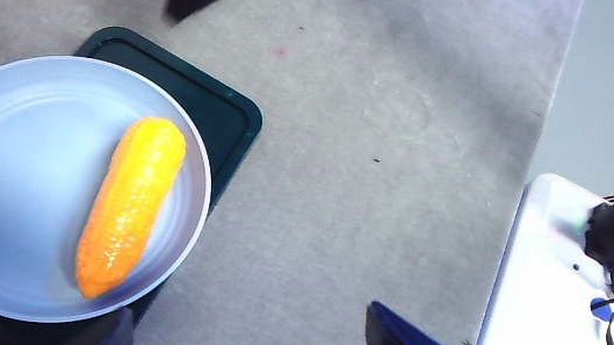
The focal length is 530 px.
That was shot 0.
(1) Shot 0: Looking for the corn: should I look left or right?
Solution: left
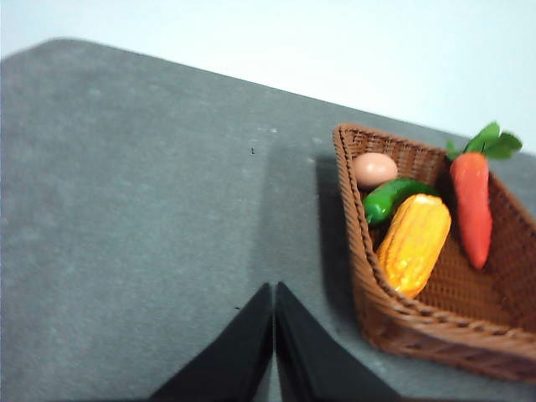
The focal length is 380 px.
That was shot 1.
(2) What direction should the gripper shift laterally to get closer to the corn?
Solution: right
